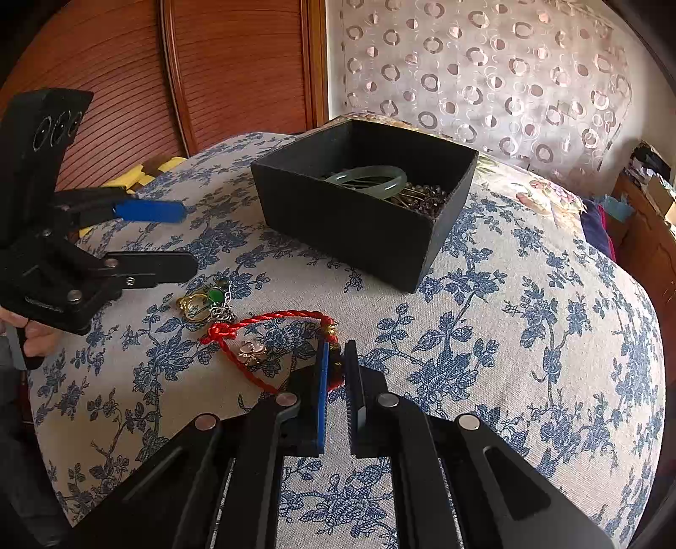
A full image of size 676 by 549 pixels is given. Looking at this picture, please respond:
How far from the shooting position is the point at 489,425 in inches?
3.90

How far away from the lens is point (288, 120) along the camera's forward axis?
42.09 inches

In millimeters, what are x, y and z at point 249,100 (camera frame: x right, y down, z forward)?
(-360, -762, 829)

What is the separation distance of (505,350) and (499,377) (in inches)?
0.71

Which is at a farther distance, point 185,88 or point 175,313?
point 185,88

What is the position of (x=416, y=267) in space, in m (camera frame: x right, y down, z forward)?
(0.042, -0.009, 0.133)

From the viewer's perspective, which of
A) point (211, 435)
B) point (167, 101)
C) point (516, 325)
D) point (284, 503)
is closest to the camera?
point (211, 435)

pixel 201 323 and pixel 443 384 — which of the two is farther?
pixel 201 323

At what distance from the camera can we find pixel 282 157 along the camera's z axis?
17.5 centimetres

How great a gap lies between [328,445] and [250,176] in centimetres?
27.0

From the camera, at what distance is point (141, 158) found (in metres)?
0.607

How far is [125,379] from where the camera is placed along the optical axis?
4.61 inches

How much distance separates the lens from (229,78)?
2.273 feet

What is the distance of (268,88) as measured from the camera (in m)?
0.871

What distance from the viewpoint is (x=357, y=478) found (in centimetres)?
9.0

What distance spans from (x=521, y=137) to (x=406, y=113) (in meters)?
0.921

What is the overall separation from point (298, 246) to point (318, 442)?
0.460 feet

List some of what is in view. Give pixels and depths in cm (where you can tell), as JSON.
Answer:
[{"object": "black jewelry box", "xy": [363, 211], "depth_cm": 12.9}, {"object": "green jade bangle", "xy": [368, 180]}, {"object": "round table", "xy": [528, 330], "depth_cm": 13.0}, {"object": "red cord bracelet", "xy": [271, 330]}, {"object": "wooden wardrobe", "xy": [211, 63]}]
